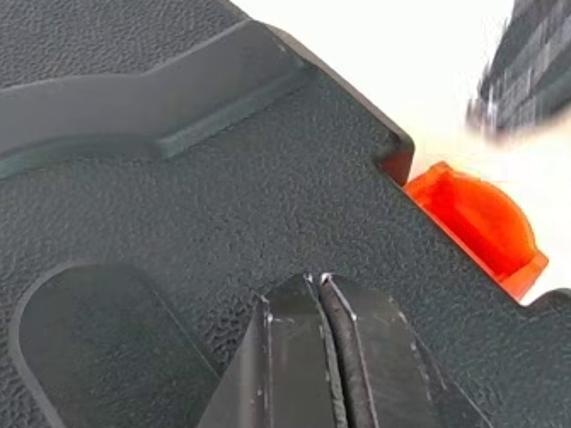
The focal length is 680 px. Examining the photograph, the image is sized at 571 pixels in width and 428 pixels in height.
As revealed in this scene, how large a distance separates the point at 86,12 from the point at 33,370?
0.08 m

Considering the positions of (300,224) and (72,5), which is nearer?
(300,224)

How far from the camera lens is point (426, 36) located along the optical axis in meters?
0.23

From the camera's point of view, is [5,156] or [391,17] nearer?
[5,156]

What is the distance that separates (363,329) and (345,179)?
1.92 inches

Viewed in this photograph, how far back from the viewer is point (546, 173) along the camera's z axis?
0.20 metres

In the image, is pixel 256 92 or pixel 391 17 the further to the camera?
pixel 391 17

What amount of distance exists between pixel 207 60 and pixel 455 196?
5.4 centimetres

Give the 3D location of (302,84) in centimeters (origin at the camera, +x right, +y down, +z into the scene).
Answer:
(0.3, -2.5, 13.2)

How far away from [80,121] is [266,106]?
0.03m

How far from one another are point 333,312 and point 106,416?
0.03 m

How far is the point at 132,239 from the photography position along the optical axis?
106mm

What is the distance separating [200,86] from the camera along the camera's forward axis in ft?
0.42

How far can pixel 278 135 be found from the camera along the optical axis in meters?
0.12

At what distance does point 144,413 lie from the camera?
0.290 feet

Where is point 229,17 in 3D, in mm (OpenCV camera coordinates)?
(-12, -40, 141)

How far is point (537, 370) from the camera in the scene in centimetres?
10.2

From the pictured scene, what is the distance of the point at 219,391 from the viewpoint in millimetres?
69

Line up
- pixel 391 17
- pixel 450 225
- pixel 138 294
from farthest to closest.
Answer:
pixel 391 17, pixel 450 225, pixel 138 294

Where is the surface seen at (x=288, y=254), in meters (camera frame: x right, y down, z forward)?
(0.000, 0.007, 0.108)

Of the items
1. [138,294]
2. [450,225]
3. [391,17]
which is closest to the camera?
[138,294]

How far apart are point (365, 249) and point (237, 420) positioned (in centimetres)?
5.3

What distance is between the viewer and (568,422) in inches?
3.86
